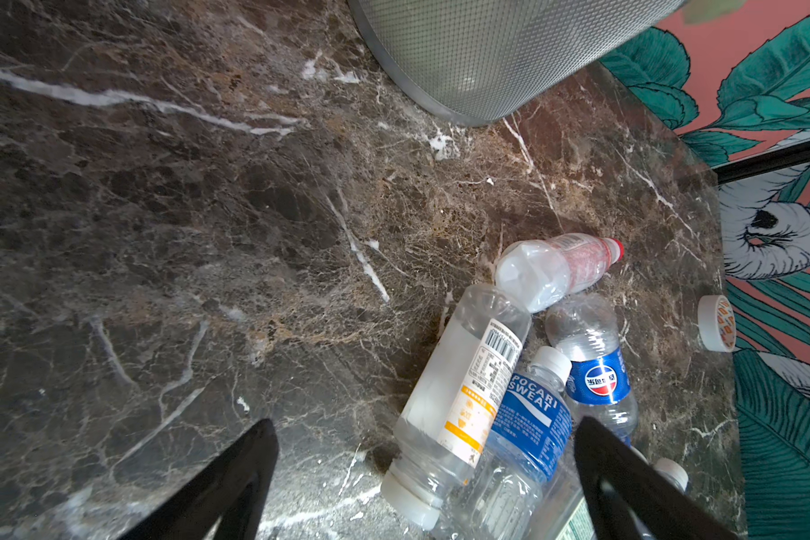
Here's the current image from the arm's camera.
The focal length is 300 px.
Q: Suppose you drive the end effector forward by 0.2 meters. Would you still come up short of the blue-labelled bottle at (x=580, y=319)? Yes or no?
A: no
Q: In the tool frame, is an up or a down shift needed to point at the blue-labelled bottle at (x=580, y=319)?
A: In the gripper's frame, the vertical direction toward the blue-labelled bottle at (x=580, y=319) is down.
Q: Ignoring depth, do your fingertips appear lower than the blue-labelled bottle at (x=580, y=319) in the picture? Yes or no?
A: Yes.
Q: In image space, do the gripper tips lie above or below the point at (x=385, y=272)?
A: In the photo, the gripper tips are below the point at (x=385, y=272).
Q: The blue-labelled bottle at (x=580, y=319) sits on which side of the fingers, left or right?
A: Horizontally, the blue-labelled bottle at (x=580, y=319) is offset from the gripper to the right.
